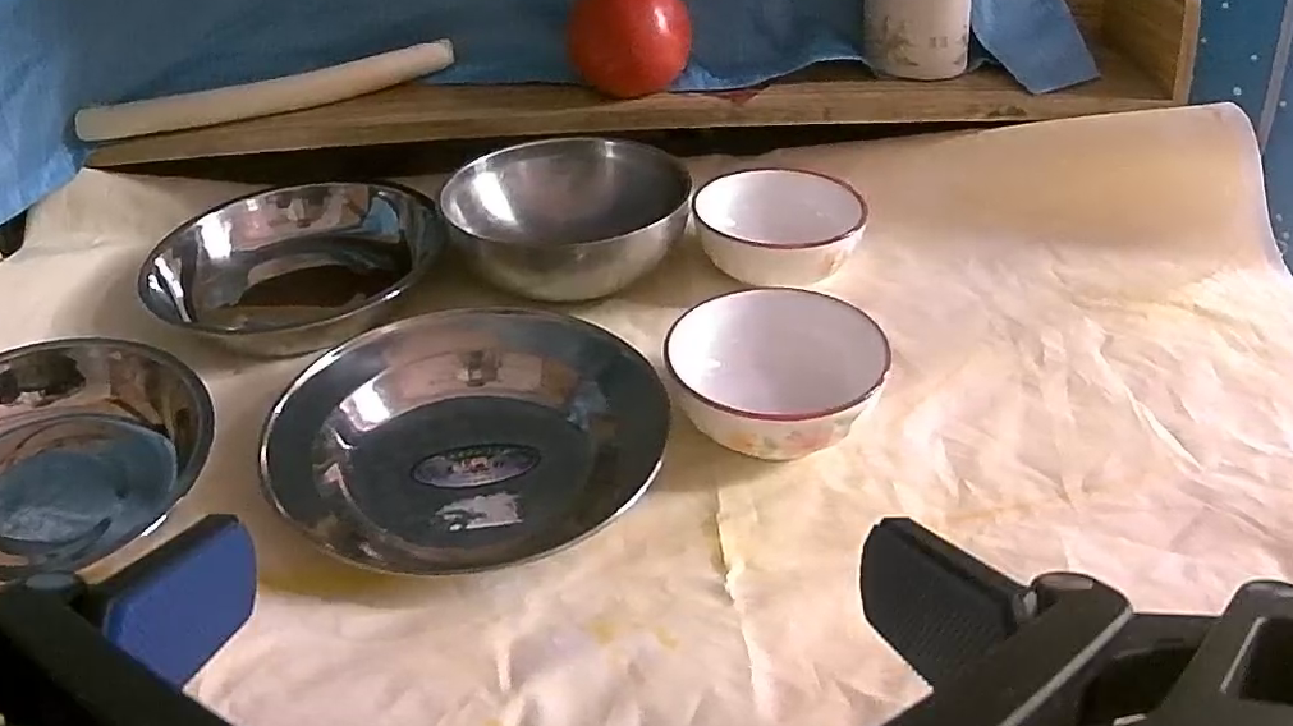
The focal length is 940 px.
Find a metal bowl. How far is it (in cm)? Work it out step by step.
Position in the image: (464, 437)
Endpoints: (262, 476), (668, 405)
Span in pixels = sqrt((668 - 262)**2 + (476 - 405)**2) = 412 px
True span ~ 13.3 cm
Depth = focal length * true span / span in pixels = 940 * 13.3 / 412 = 30.3 cm
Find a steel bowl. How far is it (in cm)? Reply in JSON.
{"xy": [45, 455], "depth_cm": 33.5}
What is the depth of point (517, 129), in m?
0.491
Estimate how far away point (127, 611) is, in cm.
8.2
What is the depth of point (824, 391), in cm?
32.7
